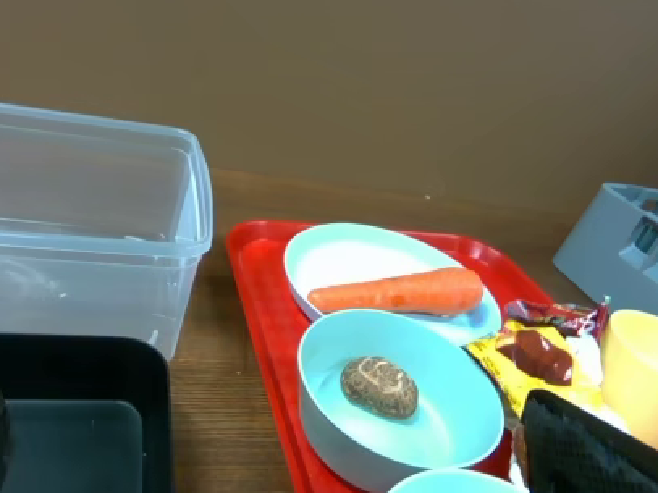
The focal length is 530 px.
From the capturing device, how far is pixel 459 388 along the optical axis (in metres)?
0.336

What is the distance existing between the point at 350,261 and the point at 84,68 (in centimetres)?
33.7

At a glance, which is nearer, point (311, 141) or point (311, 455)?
point (311, 455)

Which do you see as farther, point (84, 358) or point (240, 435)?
point (240, 435)

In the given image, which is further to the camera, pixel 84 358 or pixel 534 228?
pixel 534 228

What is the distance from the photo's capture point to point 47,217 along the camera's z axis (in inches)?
16.26

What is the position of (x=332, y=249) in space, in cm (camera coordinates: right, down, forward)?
(0.2, 0.3, 50.0)

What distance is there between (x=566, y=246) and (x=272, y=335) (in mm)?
389

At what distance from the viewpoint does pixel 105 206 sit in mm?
423

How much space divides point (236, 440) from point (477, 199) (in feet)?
1.738

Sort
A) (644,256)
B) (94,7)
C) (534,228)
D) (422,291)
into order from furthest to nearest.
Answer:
(534,228)
(644,256)
(94,7)
(422,291)

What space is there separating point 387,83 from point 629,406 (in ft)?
1.348

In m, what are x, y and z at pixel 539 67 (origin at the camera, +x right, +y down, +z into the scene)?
(0.248, -0.214, 0.649)

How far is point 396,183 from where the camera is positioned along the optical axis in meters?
0.687

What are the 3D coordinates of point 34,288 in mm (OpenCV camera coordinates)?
(-154, 22, 260)

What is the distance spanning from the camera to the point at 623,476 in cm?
7.4

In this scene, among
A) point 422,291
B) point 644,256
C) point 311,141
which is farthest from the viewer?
point 311,141

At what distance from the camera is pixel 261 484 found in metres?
0.280

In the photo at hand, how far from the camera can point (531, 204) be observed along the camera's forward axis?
0.760 meters

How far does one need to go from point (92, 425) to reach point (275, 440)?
0.339 feet

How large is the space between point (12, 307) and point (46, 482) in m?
0.091

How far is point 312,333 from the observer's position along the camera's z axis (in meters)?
0.326

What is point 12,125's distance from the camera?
37.0 centimetres
